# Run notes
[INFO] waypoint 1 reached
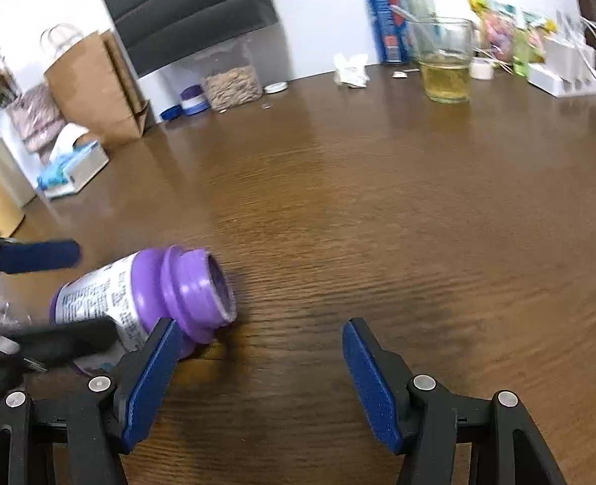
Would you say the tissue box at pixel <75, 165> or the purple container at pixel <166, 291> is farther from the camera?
the tissue box
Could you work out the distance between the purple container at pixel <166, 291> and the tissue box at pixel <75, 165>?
46.3 centimeters
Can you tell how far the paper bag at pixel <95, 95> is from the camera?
49.4 centimeters
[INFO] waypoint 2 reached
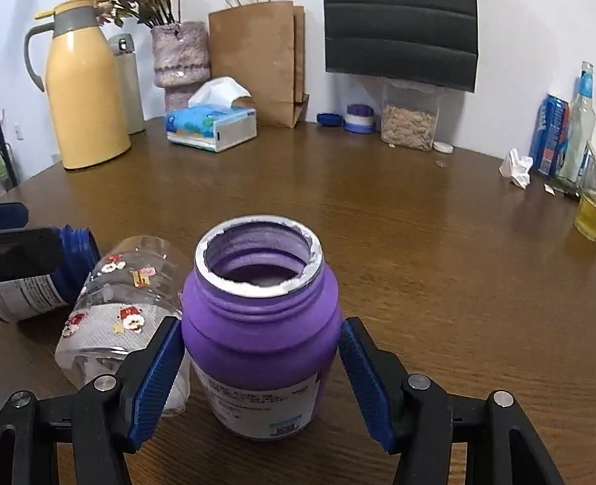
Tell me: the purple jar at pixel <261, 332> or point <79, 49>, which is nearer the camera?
the purple jar at pixel <261, 332>
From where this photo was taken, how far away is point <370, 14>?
38.0 centimeters
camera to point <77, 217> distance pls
30.0 centimeters
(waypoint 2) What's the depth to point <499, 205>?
34.9 centimeters
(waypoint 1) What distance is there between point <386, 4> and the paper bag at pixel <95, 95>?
60.1 centimeters
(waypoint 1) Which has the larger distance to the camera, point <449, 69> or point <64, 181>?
point <64, 181>
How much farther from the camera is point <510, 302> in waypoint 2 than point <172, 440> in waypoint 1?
8.5 centimeters
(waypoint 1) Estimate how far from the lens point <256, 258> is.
21.3 centimeters
